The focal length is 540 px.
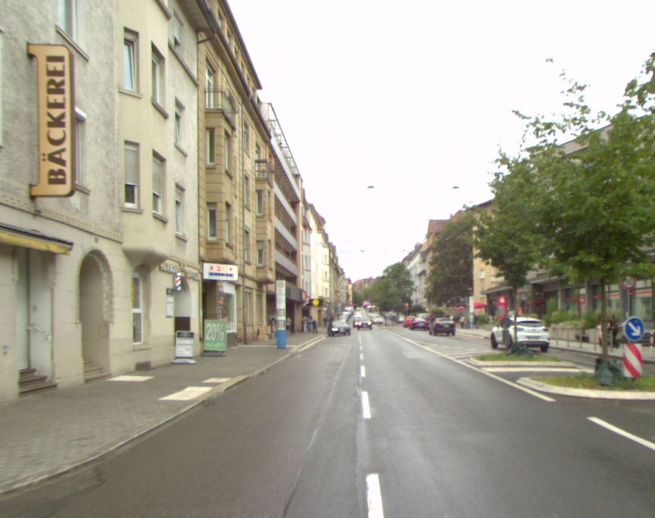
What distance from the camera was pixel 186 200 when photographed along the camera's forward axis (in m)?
21.7

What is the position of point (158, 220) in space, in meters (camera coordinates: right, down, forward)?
(-4.82, -1.02, 16.75)

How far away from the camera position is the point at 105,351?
1461 centimetres

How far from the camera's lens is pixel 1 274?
10681mm

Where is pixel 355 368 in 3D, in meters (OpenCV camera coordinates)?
(0.97, 3.52, 16.95)

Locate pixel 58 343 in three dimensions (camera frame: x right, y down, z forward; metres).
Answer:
(-5.73, 1.89, 12.35)

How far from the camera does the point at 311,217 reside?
72253 mm

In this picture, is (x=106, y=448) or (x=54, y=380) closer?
(x=106, y=448)

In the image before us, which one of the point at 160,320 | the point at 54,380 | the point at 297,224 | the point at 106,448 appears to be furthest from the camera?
the point at 297,224

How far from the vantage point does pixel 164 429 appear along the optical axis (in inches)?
353

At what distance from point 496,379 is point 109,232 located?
418 inches

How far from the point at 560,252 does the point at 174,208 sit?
564 inches

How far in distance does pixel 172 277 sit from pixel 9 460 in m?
12.6

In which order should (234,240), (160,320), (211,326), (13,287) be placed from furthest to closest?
(234,240)
(211,326)
(160,320)
(13,287)

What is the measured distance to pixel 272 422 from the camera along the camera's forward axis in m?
8.84

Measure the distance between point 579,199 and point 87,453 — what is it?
9.40m

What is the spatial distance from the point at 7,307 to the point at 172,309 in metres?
8.59

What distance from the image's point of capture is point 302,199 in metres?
58.7

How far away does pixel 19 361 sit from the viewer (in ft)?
39.2

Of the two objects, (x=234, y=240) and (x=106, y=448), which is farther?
(x=234, y=240)

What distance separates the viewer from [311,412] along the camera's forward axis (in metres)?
9.49

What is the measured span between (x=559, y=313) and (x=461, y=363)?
63.5 feet

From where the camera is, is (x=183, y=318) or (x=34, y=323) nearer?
(x=34, y=323)
